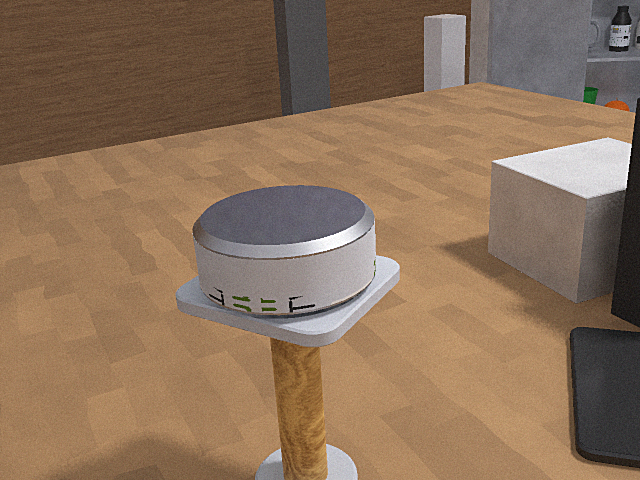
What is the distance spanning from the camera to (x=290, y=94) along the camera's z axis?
284.5 centimetres

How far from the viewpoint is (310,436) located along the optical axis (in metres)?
0.361

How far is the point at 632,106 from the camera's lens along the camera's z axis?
6.970 feet

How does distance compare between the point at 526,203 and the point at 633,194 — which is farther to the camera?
the point at 526,203

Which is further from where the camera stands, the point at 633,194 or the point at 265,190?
the point at 633,194

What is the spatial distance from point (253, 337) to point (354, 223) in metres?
0.259

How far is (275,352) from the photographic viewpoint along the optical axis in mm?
344

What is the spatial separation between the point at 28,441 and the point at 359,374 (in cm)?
22.0

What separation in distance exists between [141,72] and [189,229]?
8.925 ft

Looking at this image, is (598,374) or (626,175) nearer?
(598,374)

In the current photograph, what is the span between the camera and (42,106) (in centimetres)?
304.7

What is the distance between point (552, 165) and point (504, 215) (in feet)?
0.196

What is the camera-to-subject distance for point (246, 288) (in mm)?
292

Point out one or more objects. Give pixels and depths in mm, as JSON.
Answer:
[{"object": "box", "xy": [561, 215], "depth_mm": 551}]

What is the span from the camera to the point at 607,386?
1.449 feet

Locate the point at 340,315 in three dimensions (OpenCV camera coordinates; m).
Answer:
(0.009, 0.033, 0.299)

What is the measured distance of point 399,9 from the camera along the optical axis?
4.070 meters

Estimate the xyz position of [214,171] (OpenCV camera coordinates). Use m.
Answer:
(-0.146, -0.095, 0.952)
